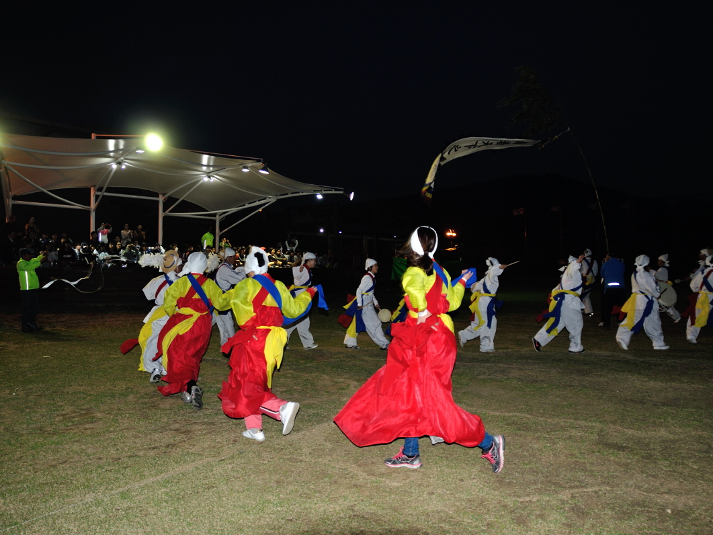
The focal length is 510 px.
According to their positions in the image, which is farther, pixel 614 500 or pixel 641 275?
pixel 641 275

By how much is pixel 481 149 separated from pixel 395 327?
8.19 metres

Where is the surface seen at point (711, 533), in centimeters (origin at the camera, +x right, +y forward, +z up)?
(191, 270, -143)

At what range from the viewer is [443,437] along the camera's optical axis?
136 inches

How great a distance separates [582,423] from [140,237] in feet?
53.3

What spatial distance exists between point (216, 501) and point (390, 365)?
1419 mm

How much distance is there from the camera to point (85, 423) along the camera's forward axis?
4.69m

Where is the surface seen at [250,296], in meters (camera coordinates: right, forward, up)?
(-0.90, 4.36, -0.24)

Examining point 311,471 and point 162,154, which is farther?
point 162,154

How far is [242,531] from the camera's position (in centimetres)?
281

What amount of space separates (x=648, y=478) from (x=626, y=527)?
2.65ft

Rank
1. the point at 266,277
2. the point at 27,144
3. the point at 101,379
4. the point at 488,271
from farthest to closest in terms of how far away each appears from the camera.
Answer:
the point at 27,144
the point at 488,271
the point at 101,379
the point at 266,277

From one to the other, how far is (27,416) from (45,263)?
11232 millimetres

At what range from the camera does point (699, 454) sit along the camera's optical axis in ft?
12.5

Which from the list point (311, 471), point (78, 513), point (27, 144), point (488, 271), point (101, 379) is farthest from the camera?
point (27, 144)

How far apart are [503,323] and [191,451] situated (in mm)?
9509

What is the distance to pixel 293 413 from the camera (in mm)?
4214

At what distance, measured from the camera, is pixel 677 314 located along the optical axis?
1170 centimetres

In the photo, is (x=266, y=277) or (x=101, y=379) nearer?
(x=266, y=277)

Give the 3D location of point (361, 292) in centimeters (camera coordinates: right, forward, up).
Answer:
(8, 839, -40)

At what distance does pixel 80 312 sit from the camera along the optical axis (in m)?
13.4

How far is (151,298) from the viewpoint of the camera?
6021 millimetres

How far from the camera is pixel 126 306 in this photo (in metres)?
14.5
